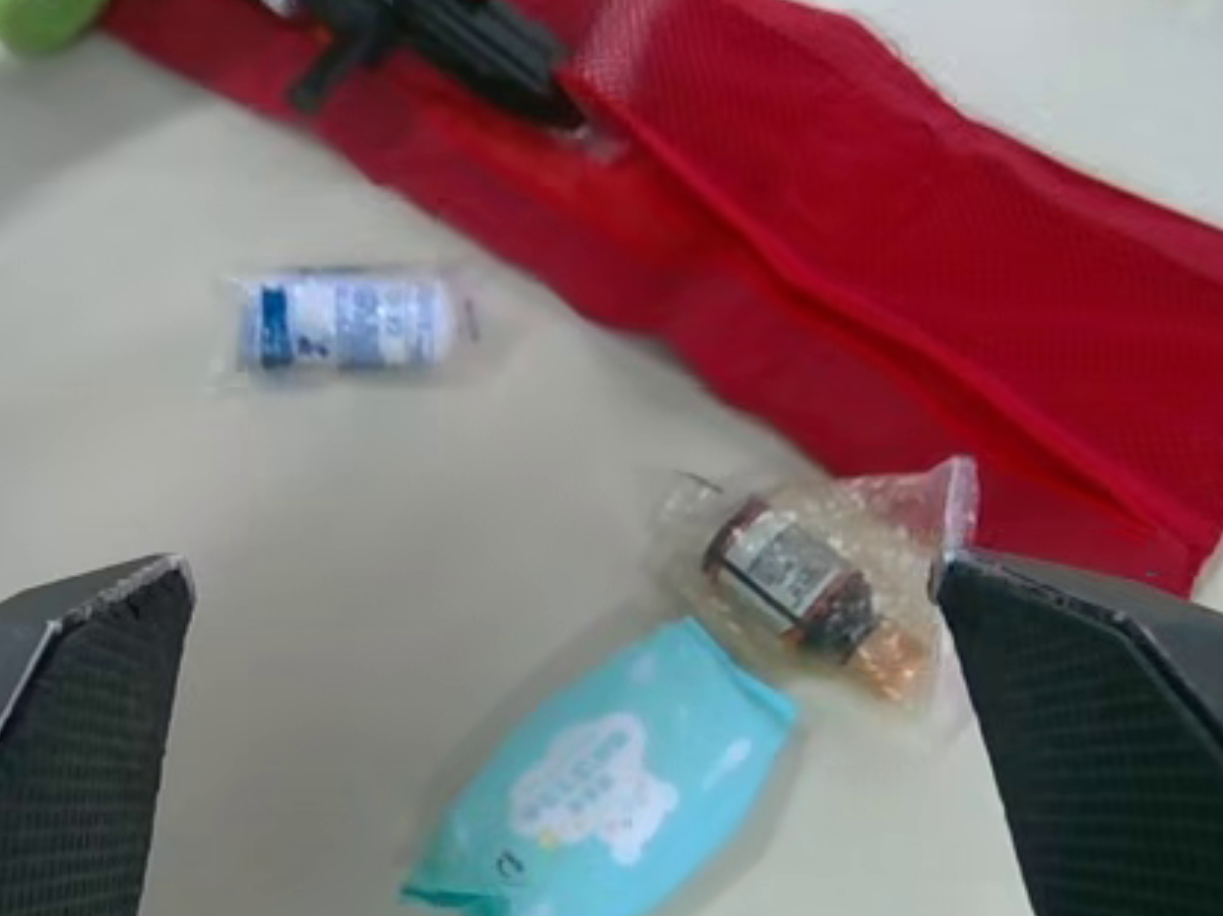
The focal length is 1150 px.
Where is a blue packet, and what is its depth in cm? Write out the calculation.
Position in the image: (604, 802)
Edges: (518, 728), (679, 889)
Span in pixels = sqrt((679 - 518)**2 + (889 - 728)**2) = 228 px
Real span ~ 5.2 cm
Depth = focal length * real span / span in pixels = 1150 * 5.2 / 228 = 26.2 cm
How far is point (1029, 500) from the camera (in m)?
0.33
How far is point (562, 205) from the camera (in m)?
0.39
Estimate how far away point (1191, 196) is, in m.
0.40
